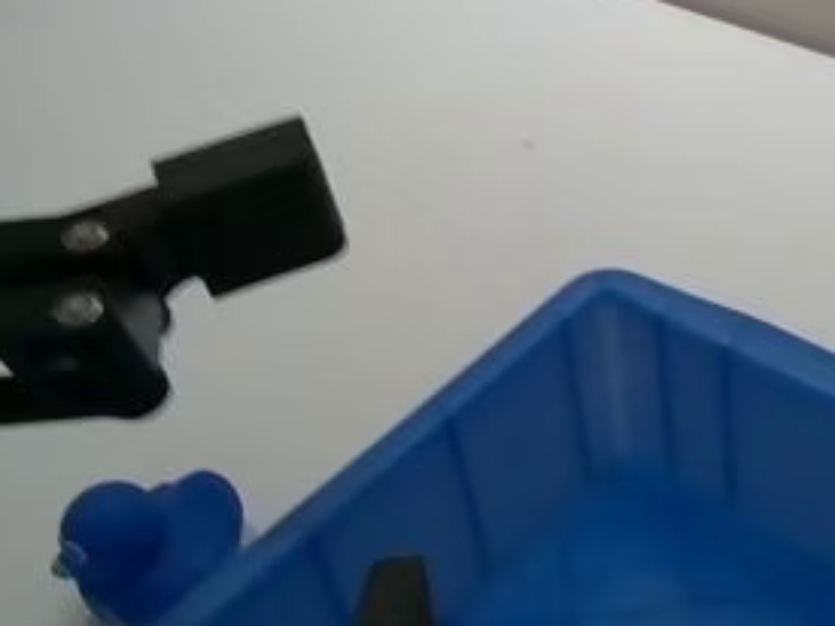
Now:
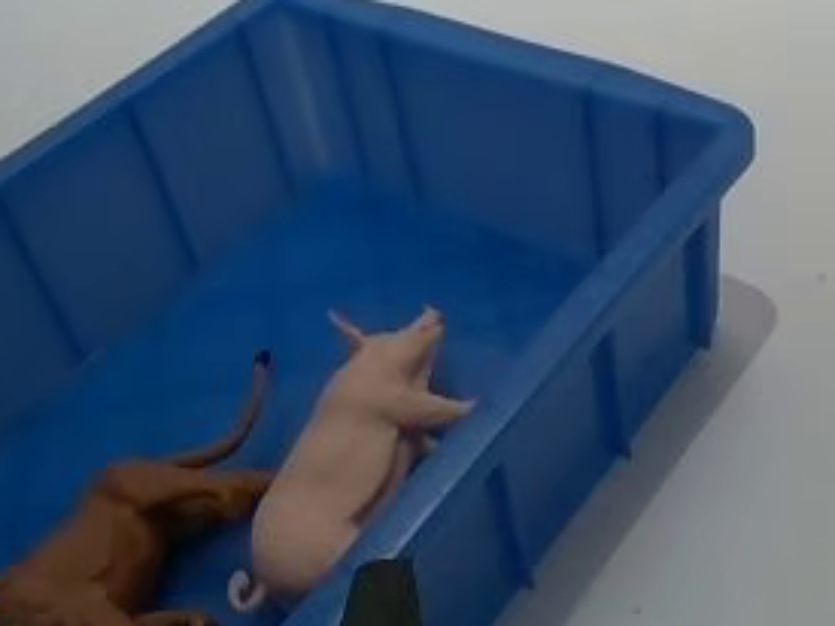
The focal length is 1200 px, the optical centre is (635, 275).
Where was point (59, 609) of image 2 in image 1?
out of view
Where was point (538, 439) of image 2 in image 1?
out of view
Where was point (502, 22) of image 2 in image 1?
[805, 271]
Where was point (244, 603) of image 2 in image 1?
out of view
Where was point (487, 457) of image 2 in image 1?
out of view
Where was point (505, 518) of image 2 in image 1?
out of view
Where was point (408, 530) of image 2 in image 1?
out of view
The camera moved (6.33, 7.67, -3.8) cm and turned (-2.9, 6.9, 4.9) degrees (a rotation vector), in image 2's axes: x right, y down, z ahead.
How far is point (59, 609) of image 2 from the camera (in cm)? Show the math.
Same point in image 1: out of view, so can't triangulate
Depth by eye: about 26.2 cm
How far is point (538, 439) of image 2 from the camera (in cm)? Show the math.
Same point in image 1: out of view, so can't triangulate
Depth by eye: about 27.8 cm
